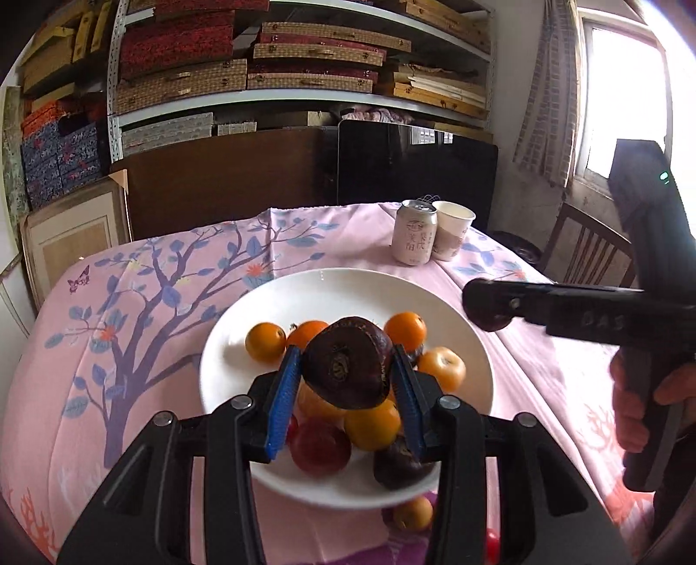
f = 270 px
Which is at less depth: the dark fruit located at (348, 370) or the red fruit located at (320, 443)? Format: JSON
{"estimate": "dark fruit"}

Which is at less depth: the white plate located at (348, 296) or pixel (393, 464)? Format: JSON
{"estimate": "pixel (393, 464)"}

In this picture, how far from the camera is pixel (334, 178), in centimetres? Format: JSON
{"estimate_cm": 106.3}

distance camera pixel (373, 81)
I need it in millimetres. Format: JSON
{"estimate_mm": 939}

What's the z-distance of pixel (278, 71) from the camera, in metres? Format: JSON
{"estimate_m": 0.775}

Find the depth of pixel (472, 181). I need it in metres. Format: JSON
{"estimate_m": 1.234}

